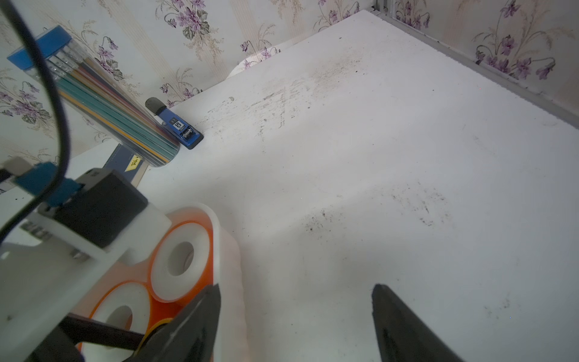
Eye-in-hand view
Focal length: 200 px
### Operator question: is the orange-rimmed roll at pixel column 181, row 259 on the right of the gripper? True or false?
false

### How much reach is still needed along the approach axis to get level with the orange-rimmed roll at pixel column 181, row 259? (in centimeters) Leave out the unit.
9.0

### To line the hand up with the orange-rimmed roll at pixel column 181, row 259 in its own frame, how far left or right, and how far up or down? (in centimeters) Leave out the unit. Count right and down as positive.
[-11.4, 7.4]

